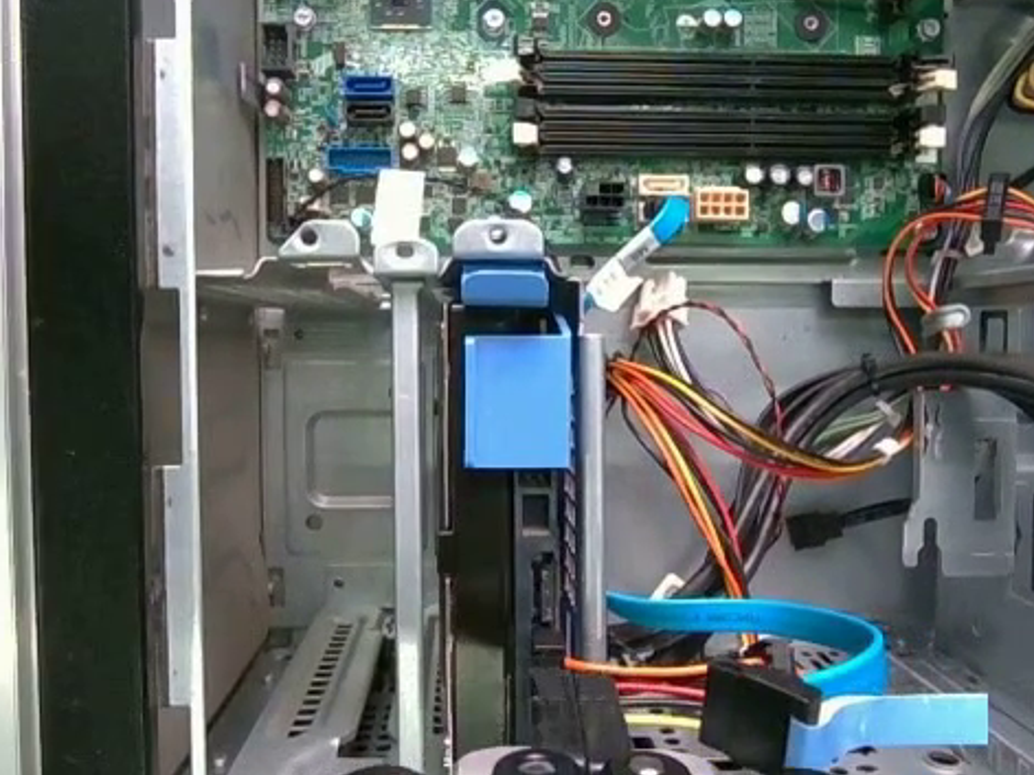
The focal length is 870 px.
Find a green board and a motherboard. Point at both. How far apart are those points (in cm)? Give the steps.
Green board: at (462, 71), depth ≈ 30.5 cm
Motherboard: at (554, 23), depth ≈ 30.7 cm
Offset across the image ≈ 3.7 cm
Depth offset = 30.7 − 30.5 = 0.2 cm
Distance = √(offset across the image² + depth offset²) = √(3.7² + 0.2²) = 3.7 cm
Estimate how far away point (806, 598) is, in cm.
33.6
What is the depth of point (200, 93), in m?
0.23
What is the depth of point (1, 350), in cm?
31.9
